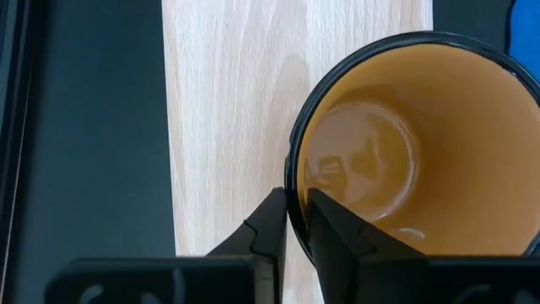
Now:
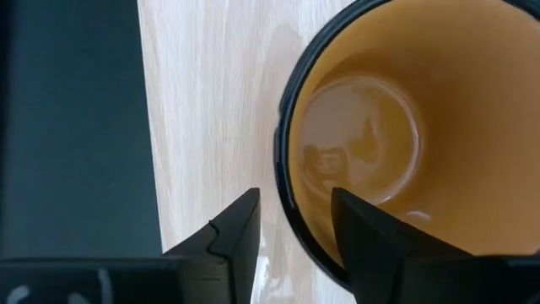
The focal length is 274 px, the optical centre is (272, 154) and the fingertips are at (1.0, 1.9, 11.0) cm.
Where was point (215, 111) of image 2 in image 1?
[229, 130]
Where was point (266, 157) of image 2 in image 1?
[274, 172]
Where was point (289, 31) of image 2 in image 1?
[298, 59]
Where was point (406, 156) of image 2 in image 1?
[402, 177]
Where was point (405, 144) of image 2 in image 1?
[402, 166]
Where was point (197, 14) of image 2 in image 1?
[216, 45]
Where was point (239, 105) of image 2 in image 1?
[250, 125]
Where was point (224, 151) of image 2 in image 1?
[235, 167]
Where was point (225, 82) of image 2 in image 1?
[238, 104]
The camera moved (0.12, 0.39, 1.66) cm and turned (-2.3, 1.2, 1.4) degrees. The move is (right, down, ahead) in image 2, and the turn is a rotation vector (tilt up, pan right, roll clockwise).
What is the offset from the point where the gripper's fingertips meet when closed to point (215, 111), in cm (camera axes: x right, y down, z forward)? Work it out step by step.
Same point in image 1: (229, 130)
Lens distortion: small
Corrected for the turn = (229, 130) rotated by (2.3, -1.2, -1.4) degrees = (222, 120)
Shift in y = 120 - 111 = 9 px, too small to triangulate
Depth by eye ≈ 17.0 cm
Right of the camera = (x - centre x) * depth / focal length = (215 - 272) * 17.0 / 274 = -3.5 cm
Down from the camera = (y - centre y) * depth / focal length = (111 - 154) * 17.0 / 274 = -2.7 cm
From the fingertips = (right, down, depth) - fingertips = (-3.5, -2.7, 17.0) - (1.0, 1.9, 11.0) = (-4.5, -4.6, 6.0) cm
Between the fingers? no
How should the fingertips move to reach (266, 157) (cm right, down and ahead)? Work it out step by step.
Same point in image 1: (274, 172)
Lens distortion: small
Corrected for the turn = (274, 172) rotated by (2.3, -1.2, -1.4) degrees = (269, 161)
Shift in y = 161 - 157 = 4 px, too small to triangulate
Depth by eye ≈ 17.3 cm
Right of the camera = (x - centre x) * depth / focal length = (266 - 272) * 17.3 / 274 = -0.4 cm
Down from the camera = (y - centre y) * depth / focal length = (157 - 154) * 17.3 / 274 = 0.2 cm
From the fingertips = (right, down, depth) - fingertips = (-0.4, 0.2, 17.3) - (1.0, 1.9, 11.0) = (-1.4, -1.7, 6.3) cm
Between the fingers? no
